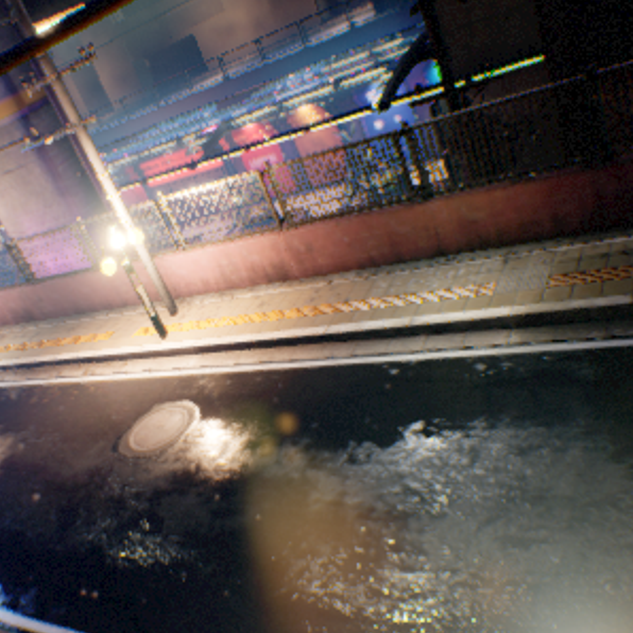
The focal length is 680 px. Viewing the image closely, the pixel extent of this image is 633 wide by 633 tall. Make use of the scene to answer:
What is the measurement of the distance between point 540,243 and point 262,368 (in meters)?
4.59

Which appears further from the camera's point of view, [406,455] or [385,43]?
[385,43]

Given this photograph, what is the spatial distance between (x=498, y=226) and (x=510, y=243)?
1.11 ft

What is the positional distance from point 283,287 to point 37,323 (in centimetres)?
761

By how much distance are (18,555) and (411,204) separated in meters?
8.05

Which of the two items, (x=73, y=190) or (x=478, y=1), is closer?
(x=73, y=190)

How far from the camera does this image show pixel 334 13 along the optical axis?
185 ft

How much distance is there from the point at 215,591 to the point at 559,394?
14.5 feet

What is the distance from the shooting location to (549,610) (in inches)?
232

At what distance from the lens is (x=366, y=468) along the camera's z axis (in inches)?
320

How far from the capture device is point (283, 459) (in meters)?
8.78

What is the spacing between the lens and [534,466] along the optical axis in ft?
24.2

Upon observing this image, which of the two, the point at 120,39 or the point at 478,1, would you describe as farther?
the point at 120,39

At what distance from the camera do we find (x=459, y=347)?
970cm

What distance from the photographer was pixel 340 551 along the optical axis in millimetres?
7118

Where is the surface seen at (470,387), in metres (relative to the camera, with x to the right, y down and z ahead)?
(1.82, 0.91, 8.86)

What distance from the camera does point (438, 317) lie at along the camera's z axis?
10.2 metres

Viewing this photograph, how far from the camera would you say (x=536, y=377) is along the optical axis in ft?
28.3

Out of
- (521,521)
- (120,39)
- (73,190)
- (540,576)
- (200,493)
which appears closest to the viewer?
(540,576)

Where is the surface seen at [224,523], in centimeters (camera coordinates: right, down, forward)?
(-115, 252, 805)

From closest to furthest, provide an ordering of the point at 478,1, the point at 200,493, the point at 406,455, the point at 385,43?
the point at 406,455, the point at 200,493, the point at 478,1, the point at 385,43

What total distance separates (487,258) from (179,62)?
58.6 meters

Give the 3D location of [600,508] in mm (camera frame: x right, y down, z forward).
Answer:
(2506, 1773, 6661)
